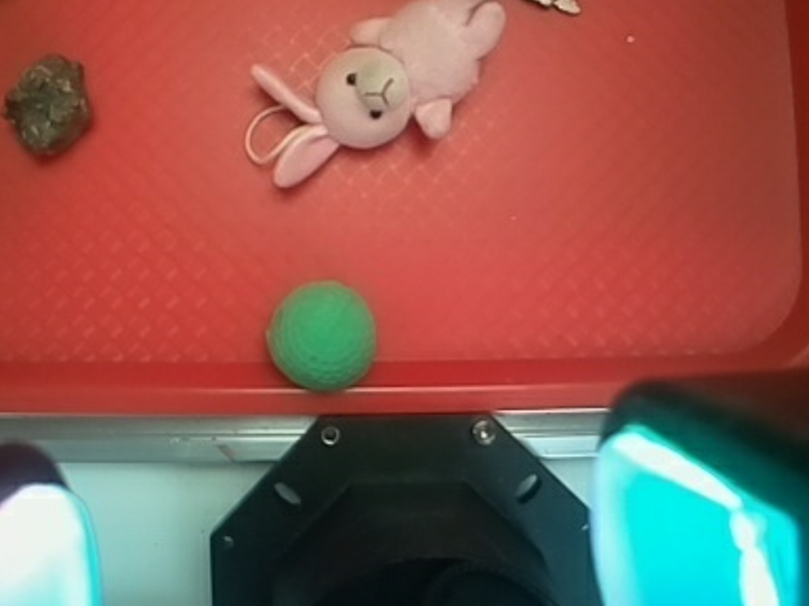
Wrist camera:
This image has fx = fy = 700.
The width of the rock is 3.8 centimetres.
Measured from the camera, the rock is 27.9 centimetres away.
